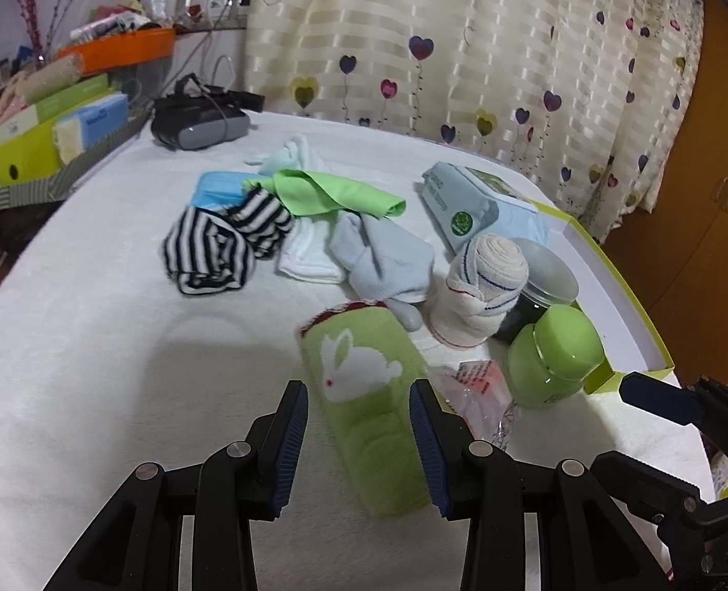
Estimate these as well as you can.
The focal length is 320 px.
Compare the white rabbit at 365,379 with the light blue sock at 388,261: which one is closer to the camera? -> white rabbit
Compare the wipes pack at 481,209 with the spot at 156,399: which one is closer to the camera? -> spot at 156,399
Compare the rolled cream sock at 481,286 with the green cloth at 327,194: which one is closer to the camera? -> rolled cream sock
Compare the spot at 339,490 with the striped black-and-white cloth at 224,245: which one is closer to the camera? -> spot at 339,490
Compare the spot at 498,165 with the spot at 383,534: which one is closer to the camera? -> spot at 383,534
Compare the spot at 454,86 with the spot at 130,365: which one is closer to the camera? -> spot at 130,365
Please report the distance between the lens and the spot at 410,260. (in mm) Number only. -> 200
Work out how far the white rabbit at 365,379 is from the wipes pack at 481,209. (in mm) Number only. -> 191
